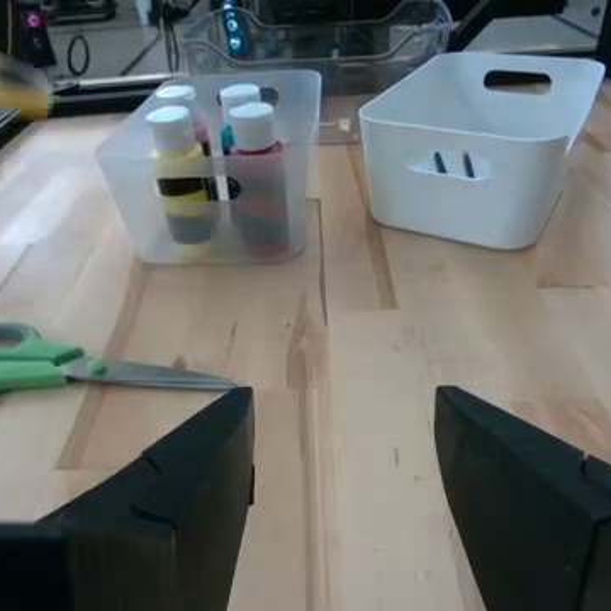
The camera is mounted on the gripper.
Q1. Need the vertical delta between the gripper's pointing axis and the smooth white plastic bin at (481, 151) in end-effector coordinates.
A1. Up 3.2 centimeters

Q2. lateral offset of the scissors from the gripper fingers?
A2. Left 16.1 centimeters

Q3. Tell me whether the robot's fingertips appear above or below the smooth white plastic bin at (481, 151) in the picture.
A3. Below

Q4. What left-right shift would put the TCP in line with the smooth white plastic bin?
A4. Right 10.1 centimeters

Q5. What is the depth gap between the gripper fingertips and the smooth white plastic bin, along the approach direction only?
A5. 25.2 centimeters

